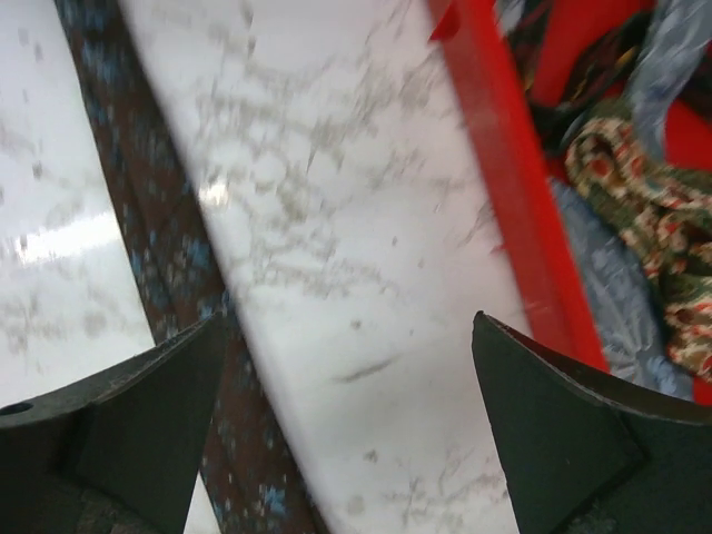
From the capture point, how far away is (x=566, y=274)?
221mm

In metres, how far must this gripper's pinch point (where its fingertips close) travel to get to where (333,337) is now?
0.130

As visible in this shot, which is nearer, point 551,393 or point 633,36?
point 551,393

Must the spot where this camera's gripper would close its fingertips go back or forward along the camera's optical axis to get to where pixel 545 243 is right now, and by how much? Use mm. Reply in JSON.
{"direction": "forward", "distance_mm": 72}

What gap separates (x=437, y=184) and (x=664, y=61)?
165mm

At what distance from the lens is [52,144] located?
25.3 cm

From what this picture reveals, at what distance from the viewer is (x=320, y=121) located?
282mm

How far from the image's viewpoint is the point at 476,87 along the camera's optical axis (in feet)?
0.841

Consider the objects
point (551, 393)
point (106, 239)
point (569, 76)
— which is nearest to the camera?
point (551, 393)

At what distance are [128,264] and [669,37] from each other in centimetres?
36.5

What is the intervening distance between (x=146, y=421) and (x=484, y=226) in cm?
25.2

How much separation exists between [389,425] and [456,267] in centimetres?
11.3

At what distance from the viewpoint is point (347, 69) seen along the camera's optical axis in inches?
11.28

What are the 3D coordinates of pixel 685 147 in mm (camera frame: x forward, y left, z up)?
(323, -249, 91)

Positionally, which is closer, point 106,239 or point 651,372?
point 106,239

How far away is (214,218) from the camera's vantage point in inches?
10.52

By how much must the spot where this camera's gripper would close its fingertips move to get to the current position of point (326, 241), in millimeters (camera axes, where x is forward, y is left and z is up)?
(130, 16, 37)

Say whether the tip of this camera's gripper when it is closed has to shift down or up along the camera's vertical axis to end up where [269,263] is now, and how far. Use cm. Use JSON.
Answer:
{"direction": "up", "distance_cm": 2.4}

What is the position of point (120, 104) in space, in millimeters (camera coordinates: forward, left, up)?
(247, 134, 94)

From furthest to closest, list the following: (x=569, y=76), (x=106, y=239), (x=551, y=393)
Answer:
(x=569, y=76)
(x=106, y=239)
(x=551, y=393)

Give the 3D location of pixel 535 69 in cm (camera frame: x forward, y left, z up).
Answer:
(24.4, -10.3, 11.2)

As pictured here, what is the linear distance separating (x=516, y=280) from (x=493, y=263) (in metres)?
0.019

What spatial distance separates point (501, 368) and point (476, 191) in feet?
0.649

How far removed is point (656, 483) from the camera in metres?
0.061

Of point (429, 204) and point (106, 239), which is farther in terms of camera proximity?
point (429, 204)

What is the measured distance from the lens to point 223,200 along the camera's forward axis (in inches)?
10.58

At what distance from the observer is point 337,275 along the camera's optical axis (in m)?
0.279
